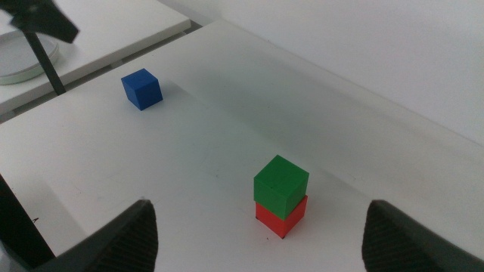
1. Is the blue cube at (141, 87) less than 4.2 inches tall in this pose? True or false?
True.
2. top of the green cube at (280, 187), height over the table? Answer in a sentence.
It reaches 4.2 inches.
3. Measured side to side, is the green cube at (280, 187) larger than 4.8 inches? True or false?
False.
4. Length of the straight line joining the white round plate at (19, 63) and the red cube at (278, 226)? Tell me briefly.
26.7 inches or so.
